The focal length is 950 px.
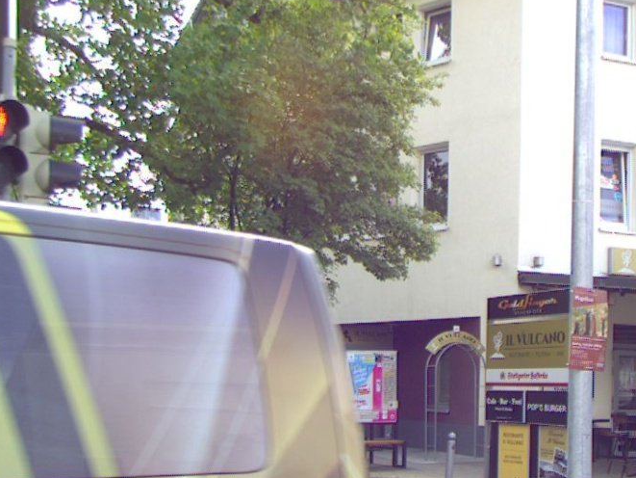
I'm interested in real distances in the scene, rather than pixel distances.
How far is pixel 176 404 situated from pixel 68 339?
0.31 metres

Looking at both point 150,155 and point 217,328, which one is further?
point 150,155

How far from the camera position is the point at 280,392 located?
250 centimetres

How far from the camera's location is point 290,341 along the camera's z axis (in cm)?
257

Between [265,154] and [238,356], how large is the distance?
385 inches

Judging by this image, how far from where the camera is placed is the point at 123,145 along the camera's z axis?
12.2 meters

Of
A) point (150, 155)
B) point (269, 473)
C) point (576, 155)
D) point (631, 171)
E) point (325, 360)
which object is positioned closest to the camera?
point (269, 473)

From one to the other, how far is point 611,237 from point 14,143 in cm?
1452

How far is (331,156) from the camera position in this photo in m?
12.0

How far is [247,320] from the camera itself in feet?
8.26

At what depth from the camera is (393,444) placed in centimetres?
261

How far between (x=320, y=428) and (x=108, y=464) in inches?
23.6

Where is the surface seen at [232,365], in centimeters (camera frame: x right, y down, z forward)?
(-22, 32, 245)

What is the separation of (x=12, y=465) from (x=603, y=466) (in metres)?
14.2

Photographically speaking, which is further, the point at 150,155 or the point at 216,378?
the point at 150,155

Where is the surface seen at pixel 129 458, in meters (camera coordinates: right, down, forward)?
(-0.45, 0.51, 2.24)

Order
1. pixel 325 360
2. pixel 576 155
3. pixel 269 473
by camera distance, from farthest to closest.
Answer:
pixel 576 155, pixel 325 360, pixel 269 473

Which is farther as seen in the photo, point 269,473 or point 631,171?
point 631,171

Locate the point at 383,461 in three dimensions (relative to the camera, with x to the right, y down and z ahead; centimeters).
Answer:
(18, 60, 261)

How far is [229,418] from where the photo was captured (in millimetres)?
2399

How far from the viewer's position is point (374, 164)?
12.1m

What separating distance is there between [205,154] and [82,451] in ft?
34.0

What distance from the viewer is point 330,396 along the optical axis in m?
2.57
